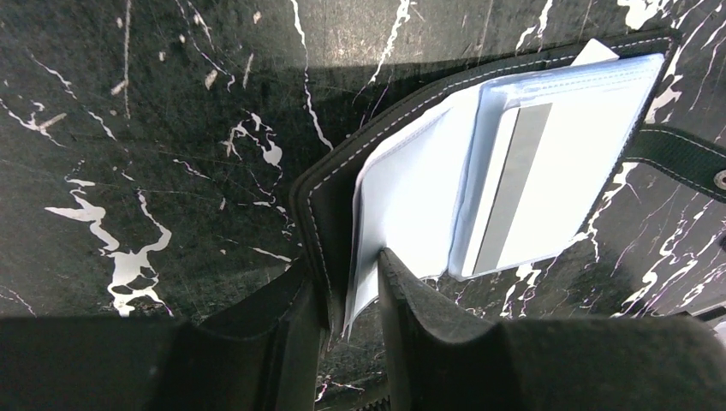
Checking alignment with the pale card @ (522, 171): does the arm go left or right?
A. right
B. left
A.

